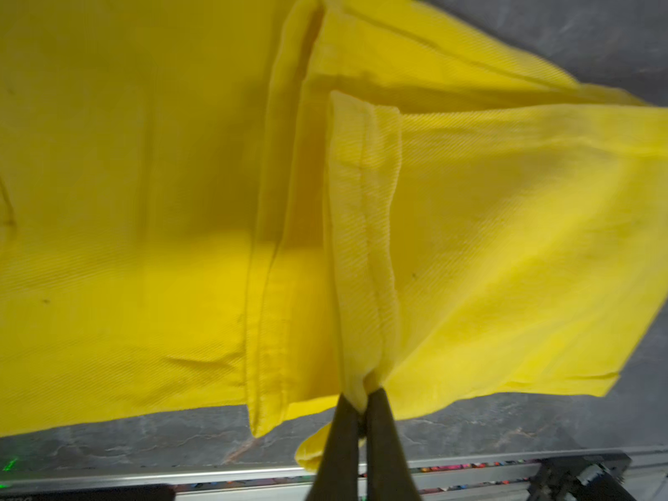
Question: What distance is there between the surface at (73,145) and the surface at (243,236)? Use centimeters.
Answer: 6.9 centimetres

Question: how far away is the surface at (288,370) from the surface at (253,115)
Use centimeters.
Answer: 12.9 centimetres

Question: Which is further off, the surface at (216,290) or the surface at (163,79)?
Answer: the surface at (216,290)

Question: Please give distance of the surface at (216,290) from the surface at (431,157). Use centimeters.
Answer: 12.7 centimetres

